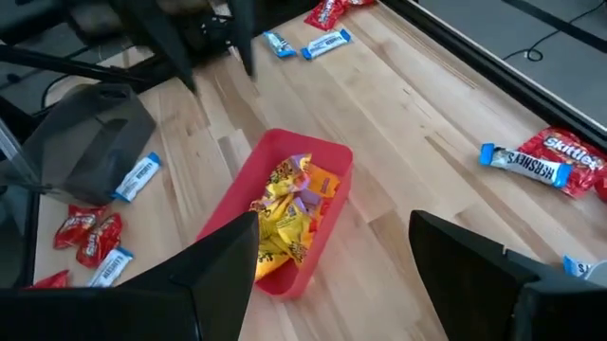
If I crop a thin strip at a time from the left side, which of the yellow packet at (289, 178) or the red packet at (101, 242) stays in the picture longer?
the yellow packet
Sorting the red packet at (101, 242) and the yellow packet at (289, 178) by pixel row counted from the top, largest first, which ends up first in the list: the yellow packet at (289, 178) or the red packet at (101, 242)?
the red packet
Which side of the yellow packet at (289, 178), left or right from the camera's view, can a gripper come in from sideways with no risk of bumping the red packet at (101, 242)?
right
